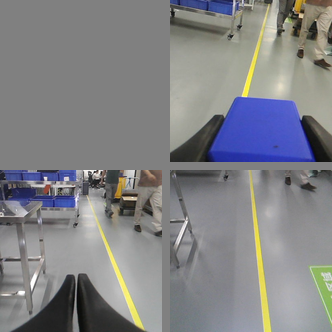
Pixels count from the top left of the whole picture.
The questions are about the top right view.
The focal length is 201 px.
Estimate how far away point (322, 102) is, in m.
2.140
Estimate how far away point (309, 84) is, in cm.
246.4
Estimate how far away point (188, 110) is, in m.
1.668
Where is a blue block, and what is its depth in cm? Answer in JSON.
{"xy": [261, 145], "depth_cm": 9.3}
